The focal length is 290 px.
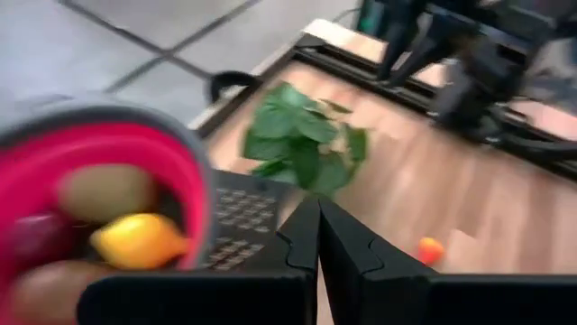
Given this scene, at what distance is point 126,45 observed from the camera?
2.028 m

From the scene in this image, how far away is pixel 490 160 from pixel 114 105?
56.7 cm

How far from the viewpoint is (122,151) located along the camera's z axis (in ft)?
0.827

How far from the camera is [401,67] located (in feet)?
0.934

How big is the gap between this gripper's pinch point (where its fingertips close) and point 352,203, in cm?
34.9

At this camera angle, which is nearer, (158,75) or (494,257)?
(494,257)

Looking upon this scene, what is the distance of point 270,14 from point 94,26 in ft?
4.370

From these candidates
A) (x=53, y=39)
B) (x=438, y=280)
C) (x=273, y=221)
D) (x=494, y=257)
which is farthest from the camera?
(x=53, y=39)

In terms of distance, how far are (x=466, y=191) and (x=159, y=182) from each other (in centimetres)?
45.4

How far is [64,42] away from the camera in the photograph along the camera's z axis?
2.007 metres

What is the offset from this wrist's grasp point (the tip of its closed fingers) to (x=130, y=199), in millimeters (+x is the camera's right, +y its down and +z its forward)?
(-137, 9, 122)

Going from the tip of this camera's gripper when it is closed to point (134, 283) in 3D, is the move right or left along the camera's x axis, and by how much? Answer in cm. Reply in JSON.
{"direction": "left", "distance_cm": 2.9}

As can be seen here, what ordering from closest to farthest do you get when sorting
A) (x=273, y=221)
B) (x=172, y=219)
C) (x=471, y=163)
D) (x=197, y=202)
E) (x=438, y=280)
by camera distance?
(x=438, y=280) → (x=197, y=202) → (x=172, y=219) → (x=273, y=221) → (x=471, y=163)

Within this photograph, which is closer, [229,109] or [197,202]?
[197,202]

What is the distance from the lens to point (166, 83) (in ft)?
5.997

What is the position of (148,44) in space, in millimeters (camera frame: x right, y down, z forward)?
(-1004, -850, 2050)

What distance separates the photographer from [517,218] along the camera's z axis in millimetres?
445

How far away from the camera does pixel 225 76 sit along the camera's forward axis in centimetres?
53.7

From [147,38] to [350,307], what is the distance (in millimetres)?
2469

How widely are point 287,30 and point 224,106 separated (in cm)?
196.5

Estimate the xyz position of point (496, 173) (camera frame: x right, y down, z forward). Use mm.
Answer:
(351, 15, 492)

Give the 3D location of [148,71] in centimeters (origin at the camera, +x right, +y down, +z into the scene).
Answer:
(-92.0, -60.4, 188.1)

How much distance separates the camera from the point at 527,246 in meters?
0.419

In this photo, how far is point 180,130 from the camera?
0.227m

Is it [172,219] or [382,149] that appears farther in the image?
[382,149]

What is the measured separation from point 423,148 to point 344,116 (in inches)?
5.93

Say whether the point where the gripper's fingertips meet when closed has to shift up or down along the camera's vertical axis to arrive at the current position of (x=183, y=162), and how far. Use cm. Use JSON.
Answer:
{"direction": "up", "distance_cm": 2.2}
